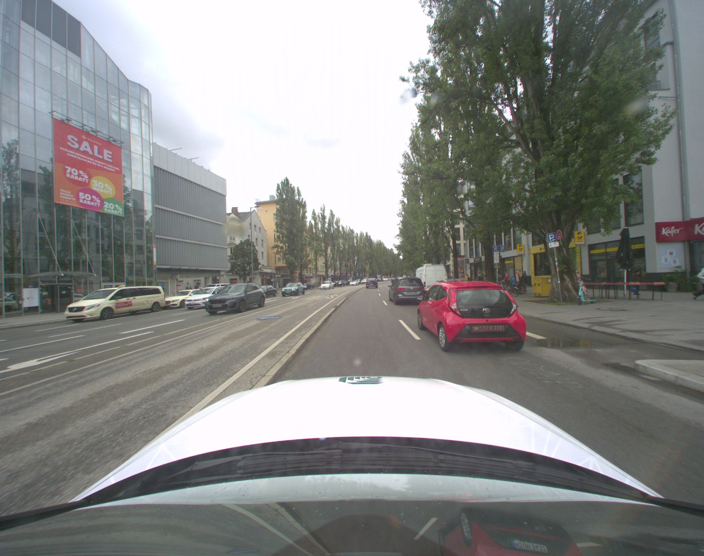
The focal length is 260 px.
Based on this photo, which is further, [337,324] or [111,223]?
[111,223]

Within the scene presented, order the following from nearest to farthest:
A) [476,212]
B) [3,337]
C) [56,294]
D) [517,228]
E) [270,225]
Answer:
[3,337], [517,228], [476,212], [56,294], [270,225]

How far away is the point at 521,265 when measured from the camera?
30.0 meters

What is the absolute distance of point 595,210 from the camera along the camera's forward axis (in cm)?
1069

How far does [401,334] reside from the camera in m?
6.97

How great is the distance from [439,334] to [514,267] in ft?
107

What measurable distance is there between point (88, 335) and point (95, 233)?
23251mm

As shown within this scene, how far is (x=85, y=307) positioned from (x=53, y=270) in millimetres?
15508

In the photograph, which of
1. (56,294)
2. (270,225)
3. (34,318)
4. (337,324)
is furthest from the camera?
(270,225)

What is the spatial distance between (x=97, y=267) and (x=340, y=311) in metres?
25.6

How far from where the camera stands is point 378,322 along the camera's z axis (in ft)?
29.7

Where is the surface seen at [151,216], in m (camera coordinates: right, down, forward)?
(-22.15, -6.38, 28.38)

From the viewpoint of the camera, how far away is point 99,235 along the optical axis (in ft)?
83.0

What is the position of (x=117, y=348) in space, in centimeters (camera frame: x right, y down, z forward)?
(-556, 164, 611)

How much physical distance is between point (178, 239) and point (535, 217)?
139ft

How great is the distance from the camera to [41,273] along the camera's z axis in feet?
64.4

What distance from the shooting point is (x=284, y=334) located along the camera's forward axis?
6763mm

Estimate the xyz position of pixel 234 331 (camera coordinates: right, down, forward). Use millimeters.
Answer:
(-3473, 1538, 7484)

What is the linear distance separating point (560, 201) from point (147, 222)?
123 feet

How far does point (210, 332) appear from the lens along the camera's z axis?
7.45m

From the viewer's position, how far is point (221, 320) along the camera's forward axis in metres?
10.1

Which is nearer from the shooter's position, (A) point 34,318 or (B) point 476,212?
(B) point 476,212

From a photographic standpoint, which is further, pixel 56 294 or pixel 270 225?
pixel 270 225
